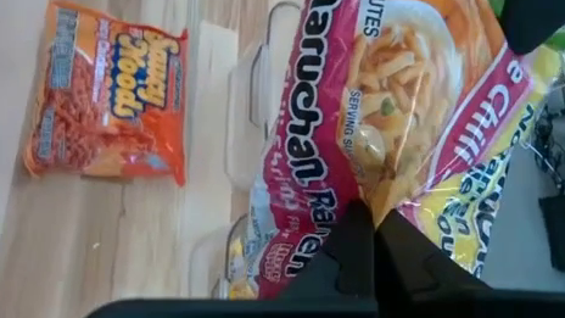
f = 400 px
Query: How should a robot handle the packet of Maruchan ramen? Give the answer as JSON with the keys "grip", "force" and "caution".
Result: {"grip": "pinch the packet firmly across its body or by a sealed edge", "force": "gentle", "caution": "squeezing too hard could crush the dry noodles or tear the wrapper"}
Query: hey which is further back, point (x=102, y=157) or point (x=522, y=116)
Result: Point (x=102, y=157)
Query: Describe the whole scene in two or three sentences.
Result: The camera looks at a light wooden surface, with the picture turned on its side. An orange packet lies on the wood, and clear plastic containers sit near the middle. A pink packet is up close by the dark gripper, with a yellow packet partly hidden behind it.
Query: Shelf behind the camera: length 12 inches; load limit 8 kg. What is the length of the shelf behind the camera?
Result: The shelf behind the camera is 12 inches long.
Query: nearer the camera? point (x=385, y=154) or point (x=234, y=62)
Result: Point (x=385, y=154)
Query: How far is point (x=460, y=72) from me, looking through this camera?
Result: 101 mm
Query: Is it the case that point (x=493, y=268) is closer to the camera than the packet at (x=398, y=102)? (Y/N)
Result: N
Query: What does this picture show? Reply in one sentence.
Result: A dark gripper is at a pink Maruchan ramen packet, with an orange noodle packet lying on a pale wooden surface nearby.
